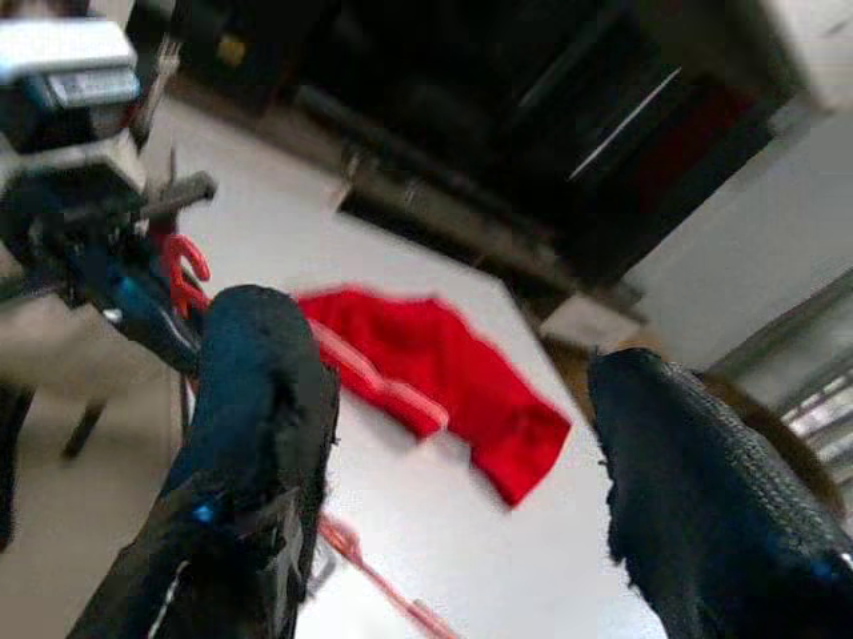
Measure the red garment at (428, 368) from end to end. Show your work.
Physical size ≈ 37.8 cm
Endpoints: (324, 293), (555, 460)
Size in pixels = sqrt((555 - 324)^2 + (460 - 293)^2) = 285 px
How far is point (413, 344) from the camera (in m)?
0.66
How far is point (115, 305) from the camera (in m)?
0.23
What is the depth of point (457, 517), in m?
0.56
